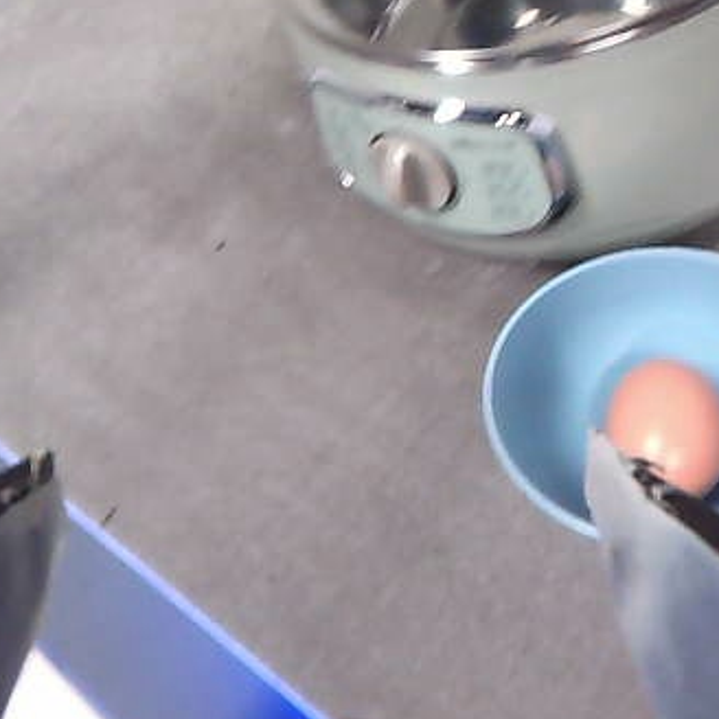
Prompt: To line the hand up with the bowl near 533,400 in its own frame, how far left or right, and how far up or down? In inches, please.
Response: 3.1in right, then 4.3in down

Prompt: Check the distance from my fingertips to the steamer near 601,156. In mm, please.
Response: approximately 275mm

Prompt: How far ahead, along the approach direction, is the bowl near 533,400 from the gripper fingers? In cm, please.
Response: approximately 22.9cm

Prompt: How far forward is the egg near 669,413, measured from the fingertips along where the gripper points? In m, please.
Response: approximately 0.200m

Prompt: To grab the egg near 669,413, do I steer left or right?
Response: right

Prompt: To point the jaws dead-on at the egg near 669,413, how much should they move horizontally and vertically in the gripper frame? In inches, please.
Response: 4.8in right, then 3.9in down

